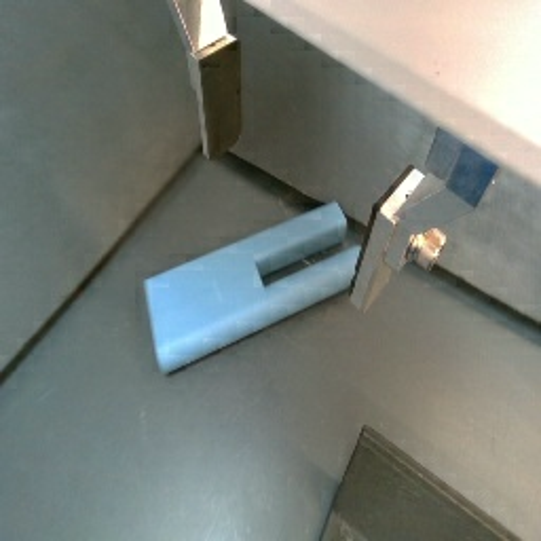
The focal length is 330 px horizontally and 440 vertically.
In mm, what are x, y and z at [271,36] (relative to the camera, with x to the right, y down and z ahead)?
(6, -152, 283)

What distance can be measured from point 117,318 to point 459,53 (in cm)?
23.4

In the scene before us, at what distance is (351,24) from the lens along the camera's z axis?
67 millimetres

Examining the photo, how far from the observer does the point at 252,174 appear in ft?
0.995

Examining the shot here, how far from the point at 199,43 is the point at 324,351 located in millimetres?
157

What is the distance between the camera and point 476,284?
0.232 metres

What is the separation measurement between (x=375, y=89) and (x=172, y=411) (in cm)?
22.8

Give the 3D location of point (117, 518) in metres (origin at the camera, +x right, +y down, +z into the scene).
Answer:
(-0.081, 0.102, 0.181)

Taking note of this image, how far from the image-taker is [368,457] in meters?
0.164

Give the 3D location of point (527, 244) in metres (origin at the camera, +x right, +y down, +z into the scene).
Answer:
(0.177, -0.015, 0.220)

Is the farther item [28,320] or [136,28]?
[136,28]

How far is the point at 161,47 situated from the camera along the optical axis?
28.8 cm

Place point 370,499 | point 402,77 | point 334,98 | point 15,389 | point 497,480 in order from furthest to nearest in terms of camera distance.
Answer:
point 334,98 > point 15,389 > point 497,480 > point 370,499 > point 402,77

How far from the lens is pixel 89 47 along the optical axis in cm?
25.1

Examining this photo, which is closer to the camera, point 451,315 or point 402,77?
point 402,77

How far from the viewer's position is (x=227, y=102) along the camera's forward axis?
161 mm

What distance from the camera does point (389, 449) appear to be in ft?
0.527

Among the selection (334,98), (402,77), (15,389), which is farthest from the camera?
(334,98)

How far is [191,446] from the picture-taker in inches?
7.80

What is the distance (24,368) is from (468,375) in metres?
0.296

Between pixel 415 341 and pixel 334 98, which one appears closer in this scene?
pixel 415 341

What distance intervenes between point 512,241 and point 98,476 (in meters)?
0.288

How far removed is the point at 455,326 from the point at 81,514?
252mm
